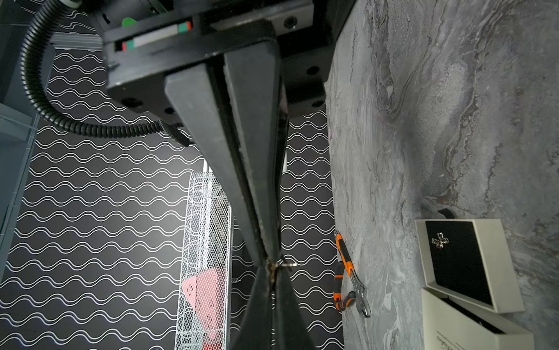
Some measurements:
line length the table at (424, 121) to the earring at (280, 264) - 30.3cm
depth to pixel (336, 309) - 57.7cm
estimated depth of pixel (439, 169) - 25.7cm
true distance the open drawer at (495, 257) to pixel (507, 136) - 10.9cm
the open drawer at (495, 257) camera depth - 18.7cm
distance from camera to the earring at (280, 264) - 8.9cm
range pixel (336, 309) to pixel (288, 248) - 21.0cm
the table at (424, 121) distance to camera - 28.0cm
